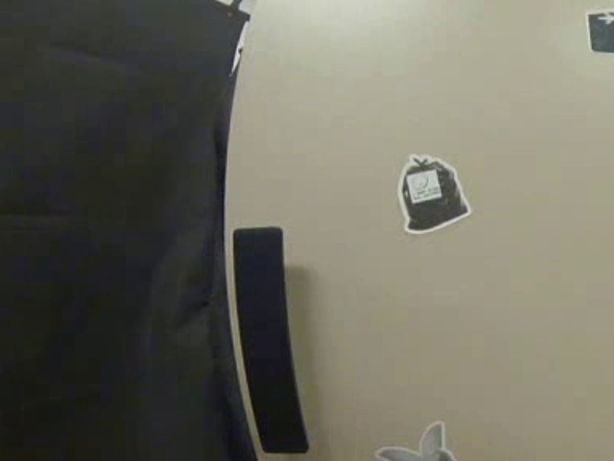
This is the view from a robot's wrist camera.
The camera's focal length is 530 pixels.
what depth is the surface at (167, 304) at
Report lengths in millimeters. 951
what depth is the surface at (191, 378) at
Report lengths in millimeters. 893
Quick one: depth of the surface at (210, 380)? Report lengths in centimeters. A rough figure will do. 91
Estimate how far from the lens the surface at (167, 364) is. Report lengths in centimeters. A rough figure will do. 91
